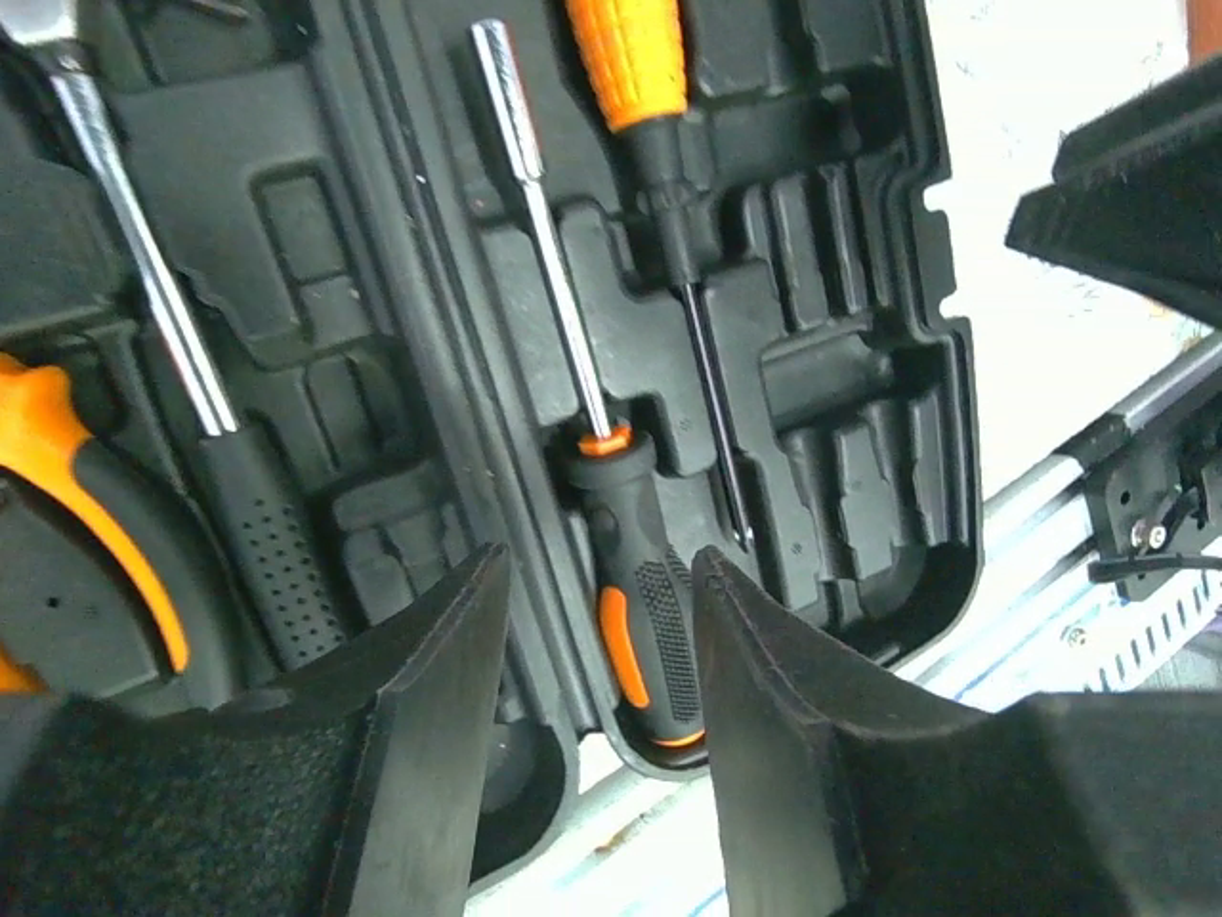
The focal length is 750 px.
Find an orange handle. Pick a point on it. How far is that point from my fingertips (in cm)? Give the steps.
Where the fingertips would meet: pixel (597, 562), depth ≈ 14.9 cm
Orange handle: pixel (631, 39), depth ≈ 17.4 cm
Ahead = object depth - fingertip depth = 17.4 - 14.9 = 2.5 cm
Right of the fingertips ≈ 0.7 cm
Down from the fingertips ≈ -12.0 cm
Total distance = √(ahead² + right² + down²) = √(2.5² + 0.7² + (-12.0)²) = 12.3 cm
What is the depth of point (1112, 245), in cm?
15.4
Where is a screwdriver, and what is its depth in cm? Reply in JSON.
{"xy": [642, 574], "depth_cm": 20.2}
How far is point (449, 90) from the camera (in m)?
0.165
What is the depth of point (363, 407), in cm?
18.9
